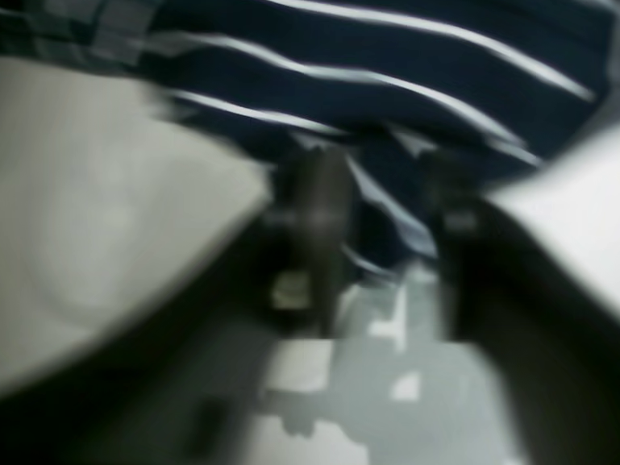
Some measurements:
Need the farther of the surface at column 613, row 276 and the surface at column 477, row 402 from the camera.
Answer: the surface at column 477, row 402
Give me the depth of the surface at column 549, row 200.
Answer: 16.1 cm
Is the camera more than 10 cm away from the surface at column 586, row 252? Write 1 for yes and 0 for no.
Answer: 1
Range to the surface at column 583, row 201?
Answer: 16.0 cm
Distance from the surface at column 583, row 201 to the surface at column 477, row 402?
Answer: 9.8 cm
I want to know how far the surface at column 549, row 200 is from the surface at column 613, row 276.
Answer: 4.3 cm
